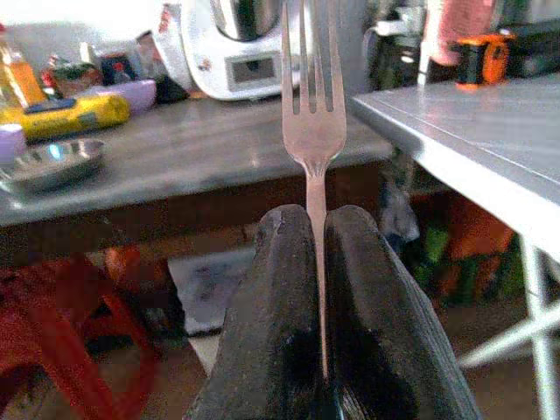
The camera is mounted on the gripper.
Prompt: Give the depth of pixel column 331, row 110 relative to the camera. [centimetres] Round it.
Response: 13 cm or so.

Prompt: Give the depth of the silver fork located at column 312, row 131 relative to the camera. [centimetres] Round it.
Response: 13 cm or so.

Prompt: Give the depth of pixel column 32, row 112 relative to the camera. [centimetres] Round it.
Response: 72 cm or so.

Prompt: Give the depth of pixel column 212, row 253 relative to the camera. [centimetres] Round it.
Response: 106 cm or so.

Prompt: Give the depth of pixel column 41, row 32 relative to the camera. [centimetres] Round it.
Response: 95 cm or so.

